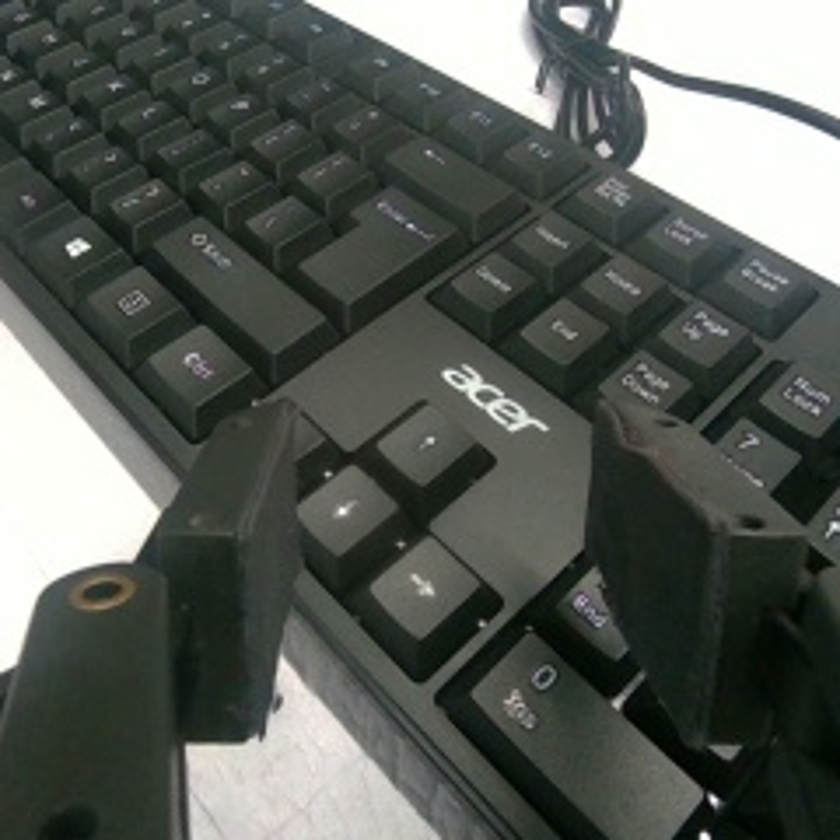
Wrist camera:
Two claims: the acer logo is to the left of the arrow keys at x=348, y=512, or the acer logo is to the right of the arrow keys at x=348, y=512, from the camera's view. Which direction appears in the false claim: left or right? left
From the viewpoint of someone standing in front of the camera but facing toward the lens, on which side, right or left, does the arrow keys at x=348, y=512 sit relative to the acer logo? right
